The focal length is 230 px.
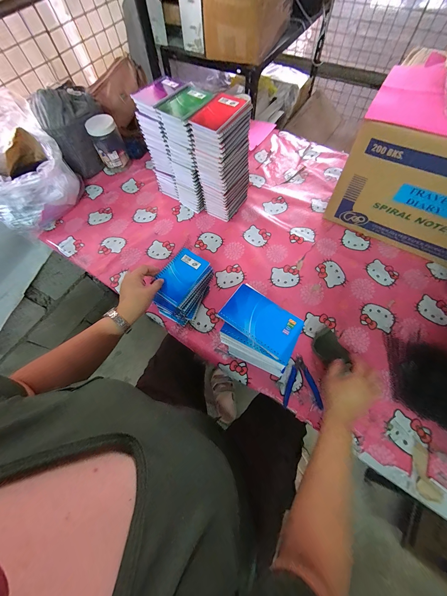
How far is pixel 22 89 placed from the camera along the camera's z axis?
754 millimetres

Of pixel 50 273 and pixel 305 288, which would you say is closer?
pixel 305 288

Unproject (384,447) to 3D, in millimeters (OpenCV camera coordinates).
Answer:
(327, 303, 468)

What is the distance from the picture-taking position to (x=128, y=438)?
0.811ft

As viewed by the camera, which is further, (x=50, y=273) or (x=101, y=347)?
(x=50, y=273)

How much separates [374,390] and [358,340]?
0.158 metres

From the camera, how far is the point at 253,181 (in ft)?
2.734

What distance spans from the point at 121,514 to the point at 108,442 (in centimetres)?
6.4

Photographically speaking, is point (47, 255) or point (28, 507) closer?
point (28, 507)

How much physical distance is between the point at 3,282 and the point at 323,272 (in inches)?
45.88

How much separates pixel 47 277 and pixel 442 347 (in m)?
1.386

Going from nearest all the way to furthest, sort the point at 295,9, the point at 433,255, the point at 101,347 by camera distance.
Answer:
the point at 101,347, the point at 433,255, the point at 295,9

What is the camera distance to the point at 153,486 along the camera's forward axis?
0.218 m

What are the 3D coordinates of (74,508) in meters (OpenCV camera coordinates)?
(-0.118, 0.166, 0.183)

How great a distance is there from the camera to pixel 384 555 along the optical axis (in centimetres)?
84.6

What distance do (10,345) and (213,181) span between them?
105.2 centimetres

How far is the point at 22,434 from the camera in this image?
0.662 ft

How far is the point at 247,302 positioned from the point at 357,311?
35.5 cm

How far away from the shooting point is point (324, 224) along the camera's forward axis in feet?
2.411

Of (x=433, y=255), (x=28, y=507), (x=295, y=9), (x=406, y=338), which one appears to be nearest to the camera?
(x=28, y=507)

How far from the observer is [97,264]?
71.2cm

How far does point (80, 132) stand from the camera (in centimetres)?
77.3

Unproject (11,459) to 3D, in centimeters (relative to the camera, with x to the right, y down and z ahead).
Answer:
(-16.9, 12.9, 18.4)
